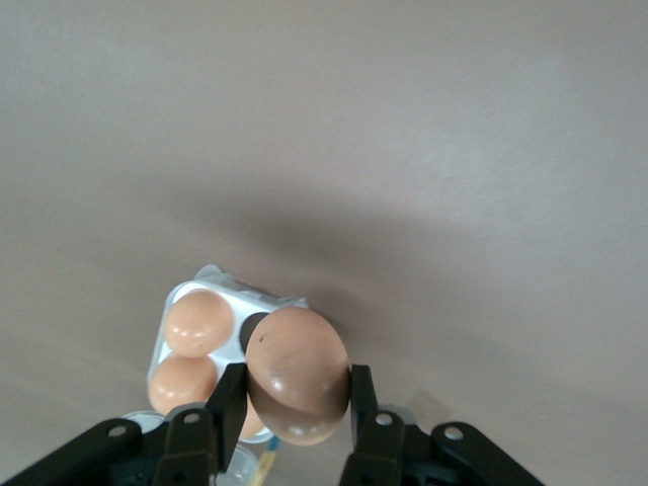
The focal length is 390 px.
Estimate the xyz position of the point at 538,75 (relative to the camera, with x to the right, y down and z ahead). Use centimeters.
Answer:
(13.3, -10.6, 24.4)

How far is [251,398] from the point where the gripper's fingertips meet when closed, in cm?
2.1

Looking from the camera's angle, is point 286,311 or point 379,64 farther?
point 379,64

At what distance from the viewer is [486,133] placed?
25.3cm

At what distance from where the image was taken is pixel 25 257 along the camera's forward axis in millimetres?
325

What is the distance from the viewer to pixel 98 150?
0.987 ft

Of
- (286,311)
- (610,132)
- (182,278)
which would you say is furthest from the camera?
(182,278)

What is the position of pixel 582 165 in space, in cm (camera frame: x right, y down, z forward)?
(16.2, -5.0, 24.6)

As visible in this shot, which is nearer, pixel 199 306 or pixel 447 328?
pixel 199 306

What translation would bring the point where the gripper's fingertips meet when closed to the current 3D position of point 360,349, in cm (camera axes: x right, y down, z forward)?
(3.6, 1.7, 12.2)

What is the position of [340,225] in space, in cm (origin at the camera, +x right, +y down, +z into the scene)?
(1.0, -1.4, 27.7)

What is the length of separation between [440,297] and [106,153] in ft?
0.893

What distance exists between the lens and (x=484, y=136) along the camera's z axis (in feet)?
0.832

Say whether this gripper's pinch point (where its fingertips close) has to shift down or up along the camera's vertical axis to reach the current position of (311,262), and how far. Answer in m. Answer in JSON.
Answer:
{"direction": "up", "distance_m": 0.047}

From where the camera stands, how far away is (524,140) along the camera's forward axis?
0.820ft

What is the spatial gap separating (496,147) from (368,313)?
141 mm

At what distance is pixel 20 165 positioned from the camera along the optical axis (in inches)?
12.36

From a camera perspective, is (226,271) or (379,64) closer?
(379,64)

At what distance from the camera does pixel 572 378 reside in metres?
0.264

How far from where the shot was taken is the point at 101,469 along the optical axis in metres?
0.097

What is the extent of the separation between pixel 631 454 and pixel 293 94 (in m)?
0.336

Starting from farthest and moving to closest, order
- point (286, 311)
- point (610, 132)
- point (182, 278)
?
point (182, 278) → point (610, 132) → point (286, 311)

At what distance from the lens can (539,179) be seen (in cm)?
25.1

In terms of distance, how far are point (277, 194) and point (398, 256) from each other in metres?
0.096

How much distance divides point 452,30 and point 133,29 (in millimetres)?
226

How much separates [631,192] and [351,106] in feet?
0.609

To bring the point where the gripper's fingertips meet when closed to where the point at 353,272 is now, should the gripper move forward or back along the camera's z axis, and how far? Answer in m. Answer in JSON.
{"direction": "forward", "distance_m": 0.116}
